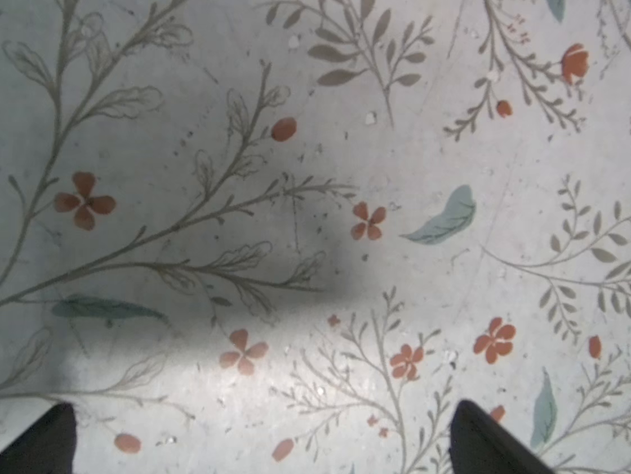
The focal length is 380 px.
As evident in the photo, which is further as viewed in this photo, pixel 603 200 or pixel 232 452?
pixel 603 200

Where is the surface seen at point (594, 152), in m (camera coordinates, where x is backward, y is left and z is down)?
(-0.149, -0.097, -0.029)

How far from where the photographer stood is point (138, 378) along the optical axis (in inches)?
4.26

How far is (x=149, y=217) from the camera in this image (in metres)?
0.100

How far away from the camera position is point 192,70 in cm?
9.6

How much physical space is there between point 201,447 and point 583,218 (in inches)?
6.03

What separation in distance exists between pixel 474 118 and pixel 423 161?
0.022 metres

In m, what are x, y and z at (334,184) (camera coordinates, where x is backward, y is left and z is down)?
(-0.117, -0.005, -0.015)

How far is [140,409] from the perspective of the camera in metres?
0.110

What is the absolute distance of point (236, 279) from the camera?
11.2 centimetres

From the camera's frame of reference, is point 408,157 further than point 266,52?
Yes

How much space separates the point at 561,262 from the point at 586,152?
0.124 feet

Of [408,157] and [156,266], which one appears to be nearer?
[156,266]

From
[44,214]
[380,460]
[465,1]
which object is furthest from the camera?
[380,460]

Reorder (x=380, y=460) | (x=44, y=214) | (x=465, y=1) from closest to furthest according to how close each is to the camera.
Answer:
(x=44, y=214), (x=465, y=1), (x=380, y=460)

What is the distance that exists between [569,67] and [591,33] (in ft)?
0.043

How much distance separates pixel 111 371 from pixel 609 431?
0.654ft

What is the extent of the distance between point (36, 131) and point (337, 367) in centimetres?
11.0

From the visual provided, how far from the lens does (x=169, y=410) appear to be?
114 mm

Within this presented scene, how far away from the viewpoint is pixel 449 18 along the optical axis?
0.390 ft

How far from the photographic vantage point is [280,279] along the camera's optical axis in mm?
117

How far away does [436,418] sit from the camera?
15.0 cm

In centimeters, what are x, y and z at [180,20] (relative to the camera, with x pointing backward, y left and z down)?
(-9.2, 3.6, -5.3)
